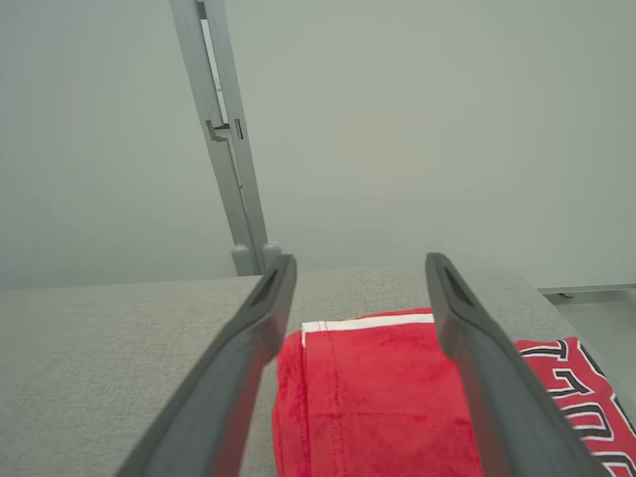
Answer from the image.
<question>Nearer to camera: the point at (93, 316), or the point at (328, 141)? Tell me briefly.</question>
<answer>The point at (93, 316), by the look of it.</answer>
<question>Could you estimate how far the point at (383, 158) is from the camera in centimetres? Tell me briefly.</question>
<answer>About 59.3 centimetres.</answer>
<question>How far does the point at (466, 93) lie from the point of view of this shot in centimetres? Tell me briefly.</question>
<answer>The depth is 52.3 centimetres.</answer>
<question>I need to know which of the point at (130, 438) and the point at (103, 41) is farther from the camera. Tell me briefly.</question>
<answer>My answer is the point at (103, 41).</answer>
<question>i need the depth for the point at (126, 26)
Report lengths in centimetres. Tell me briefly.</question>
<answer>Roughly 50.7 centimetres.</answer>
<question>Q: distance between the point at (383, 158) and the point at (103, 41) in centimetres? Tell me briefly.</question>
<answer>~48.5 centimetres</answer>
